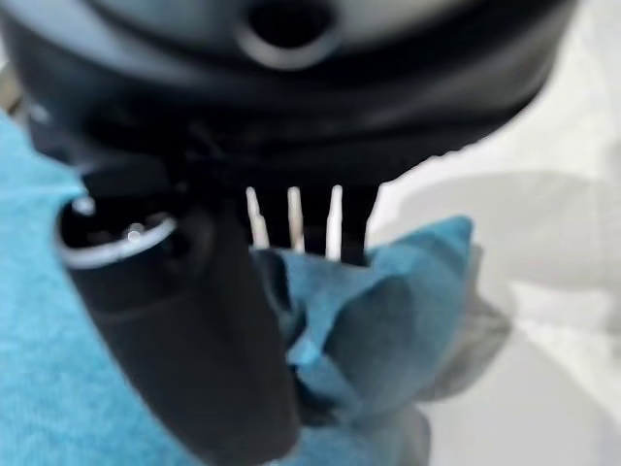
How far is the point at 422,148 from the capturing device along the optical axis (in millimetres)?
61

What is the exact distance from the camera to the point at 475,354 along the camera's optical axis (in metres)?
0.14

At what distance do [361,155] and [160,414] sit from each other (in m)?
0.09

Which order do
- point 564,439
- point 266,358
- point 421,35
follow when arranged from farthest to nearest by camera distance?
point 564,439, point 266,358, point 421,35

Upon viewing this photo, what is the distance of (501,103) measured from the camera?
56 millimetres

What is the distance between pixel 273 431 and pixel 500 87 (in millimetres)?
90

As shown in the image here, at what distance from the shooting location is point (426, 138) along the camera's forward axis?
0.06 metres

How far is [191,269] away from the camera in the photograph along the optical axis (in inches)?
2.04

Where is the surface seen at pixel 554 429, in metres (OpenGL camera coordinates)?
(0.103, -0.078, -0.121)

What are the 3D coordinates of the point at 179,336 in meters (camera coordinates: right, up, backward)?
(-0.025, -0.018, -0.055)

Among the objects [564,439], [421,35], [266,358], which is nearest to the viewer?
[421,35]

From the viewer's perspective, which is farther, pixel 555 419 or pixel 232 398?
pixel 555 419

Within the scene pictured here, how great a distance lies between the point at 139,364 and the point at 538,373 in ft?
0.52

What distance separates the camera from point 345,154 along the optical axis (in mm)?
61

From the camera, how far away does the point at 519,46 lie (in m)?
0.04

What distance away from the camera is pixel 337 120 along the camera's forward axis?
0.179ft

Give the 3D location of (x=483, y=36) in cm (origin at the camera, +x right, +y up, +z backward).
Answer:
(2.6, 3.1, -4.4)

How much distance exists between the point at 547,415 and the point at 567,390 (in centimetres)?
1.3

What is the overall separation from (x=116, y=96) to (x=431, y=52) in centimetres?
5.0

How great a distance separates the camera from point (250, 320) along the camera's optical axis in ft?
0.20

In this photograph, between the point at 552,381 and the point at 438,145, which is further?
the point at 552,381

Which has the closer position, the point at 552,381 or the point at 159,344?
the point at 159,344
